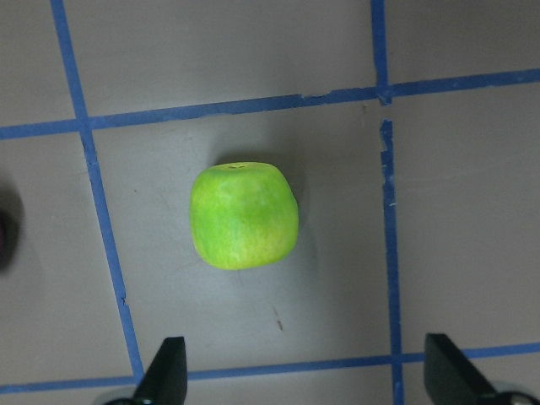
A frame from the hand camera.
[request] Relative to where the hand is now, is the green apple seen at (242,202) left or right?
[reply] Left
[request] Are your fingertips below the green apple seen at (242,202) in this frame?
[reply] Yes
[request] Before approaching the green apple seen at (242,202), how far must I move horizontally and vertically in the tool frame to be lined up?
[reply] Left 0.032 meters / up 0.047 meters
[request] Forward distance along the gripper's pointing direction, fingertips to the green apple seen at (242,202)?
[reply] 0.098 meters
